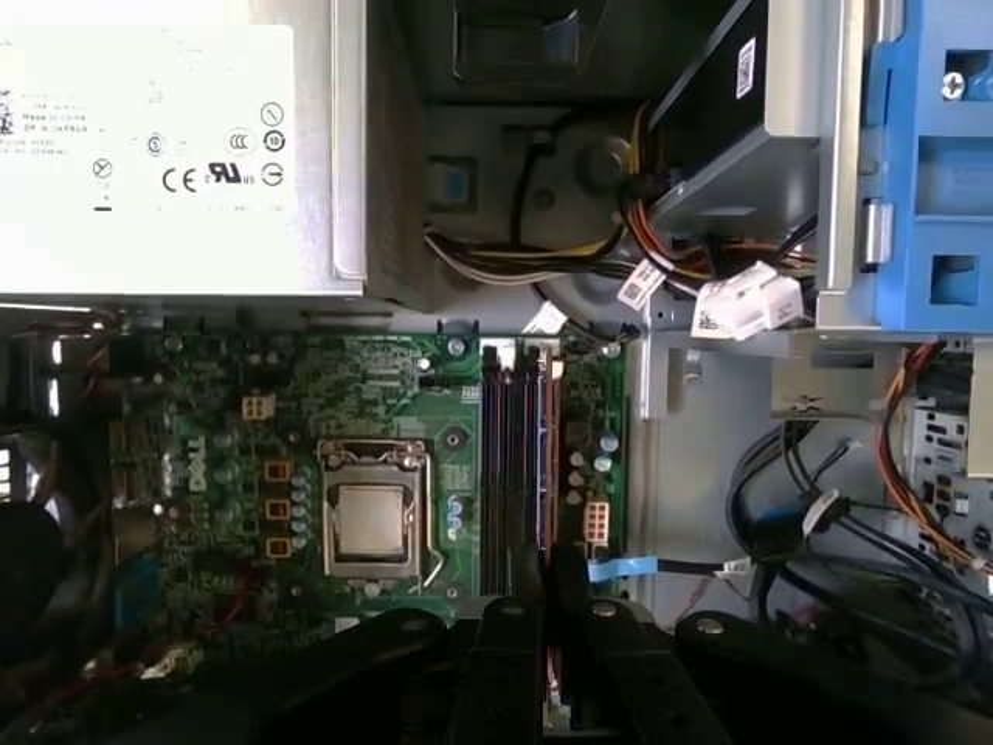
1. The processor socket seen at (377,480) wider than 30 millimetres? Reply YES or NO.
YES
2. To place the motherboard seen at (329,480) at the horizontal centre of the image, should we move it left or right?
right
